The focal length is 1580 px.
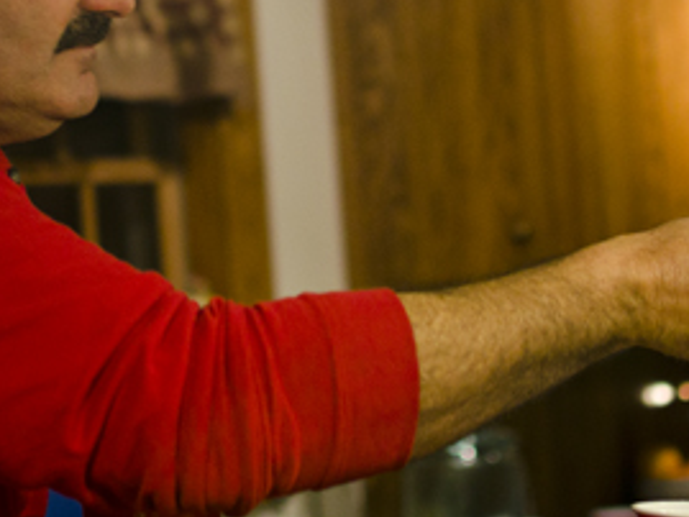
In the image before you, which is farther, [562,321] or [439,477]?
[439,477]

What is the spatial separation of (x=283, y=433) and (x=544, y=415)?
10.5 ft

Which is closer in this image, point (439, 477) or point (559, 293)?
point (559, 293)

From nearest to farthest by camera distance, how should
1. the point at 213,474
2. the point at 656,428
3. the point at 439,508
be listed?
the point at 213,474
the point at 439,508
the point at 656,428

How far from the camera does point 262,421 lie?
0.91 meters

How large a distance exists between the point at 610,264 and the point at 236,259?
2715 millimetres

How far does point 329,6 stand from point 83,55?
109 inches

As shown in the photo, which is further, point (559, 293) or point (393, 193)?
point (393, 193)

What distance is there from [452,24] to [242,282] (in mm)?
784

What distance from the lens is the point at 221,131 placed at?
12.2ft

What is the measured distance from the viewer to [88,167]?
3622 millimetres

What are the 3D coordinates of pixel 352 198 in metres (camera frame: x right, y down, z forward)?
(0.02, -0.15, 3.86)

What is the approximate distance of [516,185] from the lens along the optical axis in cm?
380

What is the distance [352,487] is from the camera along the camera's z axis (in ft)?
11.9

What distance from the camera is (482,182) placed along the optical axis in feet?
12.3

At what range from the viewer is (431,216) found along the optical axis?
148 inches

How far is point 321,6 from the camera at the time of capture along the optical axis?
3.86 meters

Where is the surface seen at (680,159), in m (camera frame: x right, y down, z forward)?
(0.89, -0.26, 4.18)

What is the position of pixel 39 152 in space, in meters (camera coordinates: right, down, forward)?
(-0.68, -0.24, 3.55)

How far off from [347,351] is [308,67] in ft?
9.70

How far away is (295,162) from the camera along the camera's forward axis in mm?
3817

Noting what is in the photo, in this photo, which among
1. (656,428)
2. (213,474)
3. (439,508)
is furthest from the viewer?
(656,428)

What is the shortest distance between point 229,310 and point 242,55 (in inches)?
110
